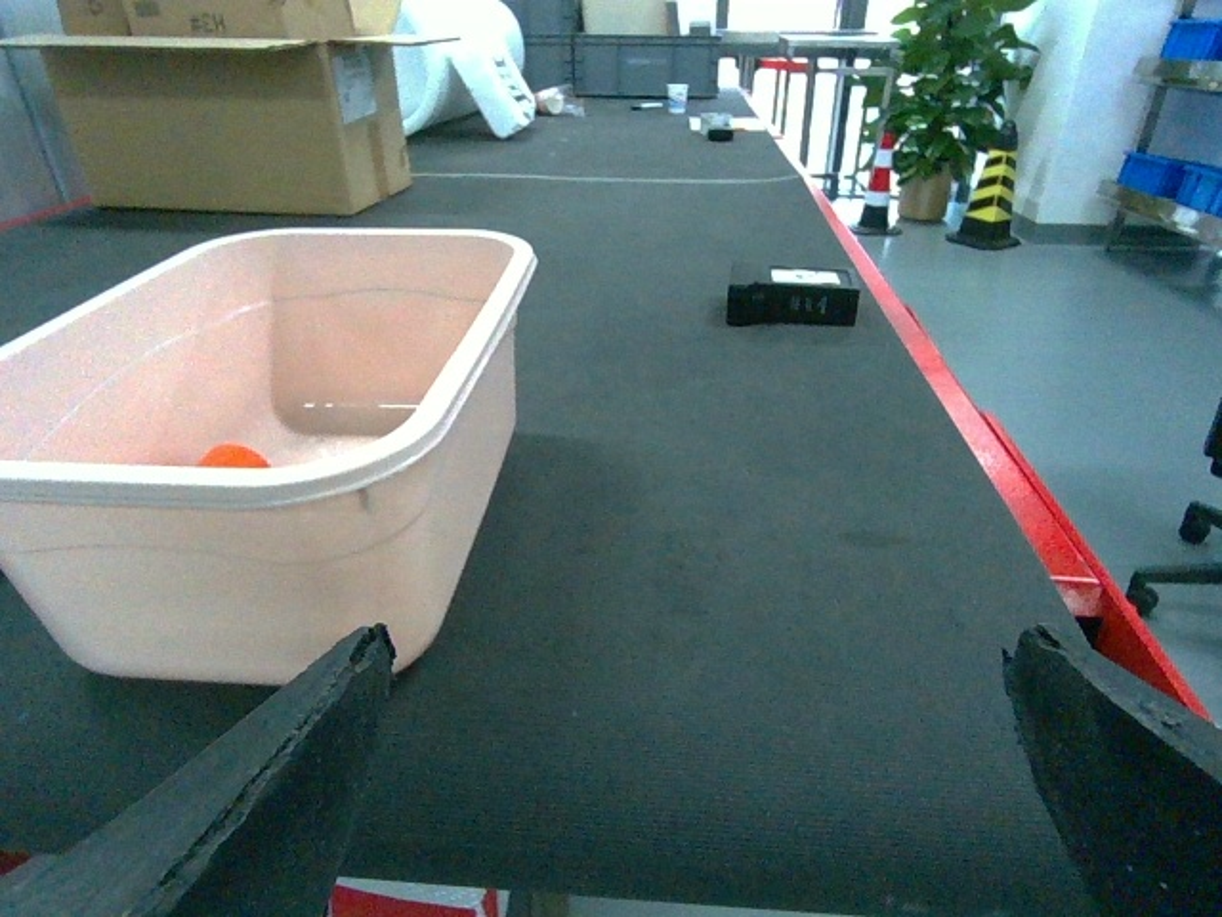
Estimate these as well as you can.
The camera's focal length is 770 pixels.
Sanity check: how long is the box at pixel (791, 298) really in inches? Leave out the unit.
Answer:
5.6
